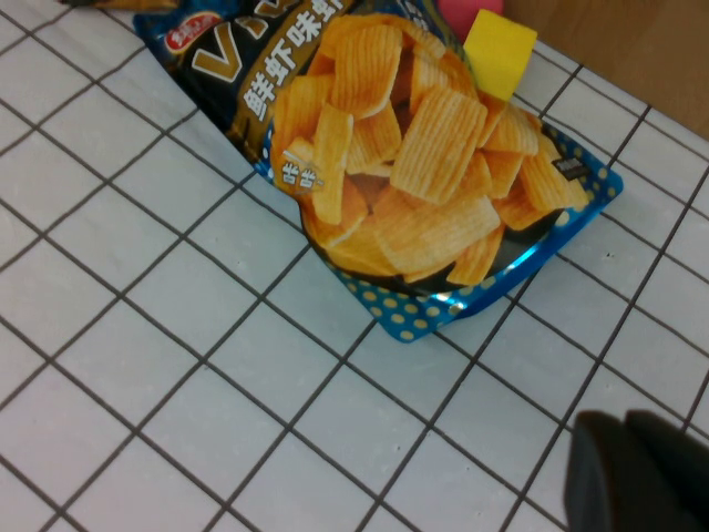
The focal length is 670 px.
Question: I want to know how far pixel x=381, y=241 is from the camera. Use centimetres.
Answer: 29.9 centimetres.

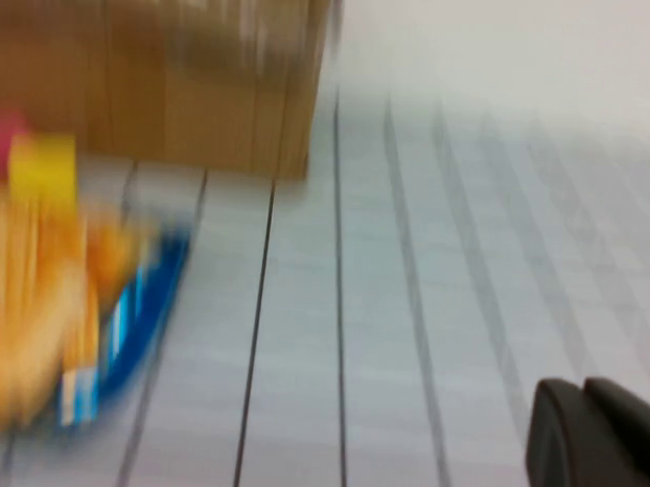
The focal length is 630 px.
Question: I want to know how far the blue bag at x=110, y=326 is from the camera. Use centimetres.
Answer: 28.2 centimetres.

